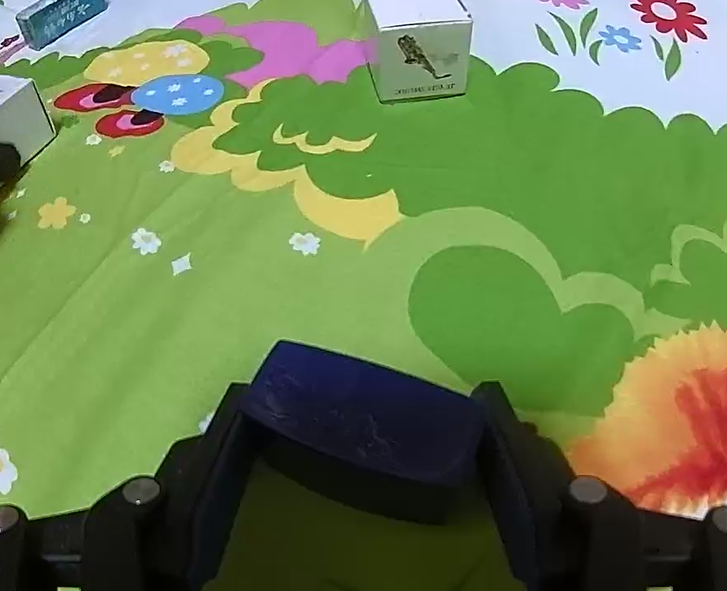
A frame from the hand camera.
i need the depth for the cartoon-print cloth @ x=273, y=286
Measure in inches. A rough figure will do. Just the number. 6
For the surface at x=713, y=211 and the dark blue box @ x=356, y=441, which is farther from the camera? surface at x=713, y=211
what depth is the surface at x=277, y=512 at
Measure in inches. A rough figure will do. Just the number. 4
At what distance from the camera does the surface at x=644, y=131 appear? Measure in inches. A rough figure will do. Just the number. 7
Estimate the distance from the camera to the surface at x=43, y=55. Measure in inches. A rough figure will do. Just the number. 11
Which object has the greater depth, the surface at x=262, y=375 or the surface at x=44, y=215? surface at x=44, y=215
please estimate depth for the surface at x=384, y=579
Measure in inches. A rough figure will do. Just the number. 4
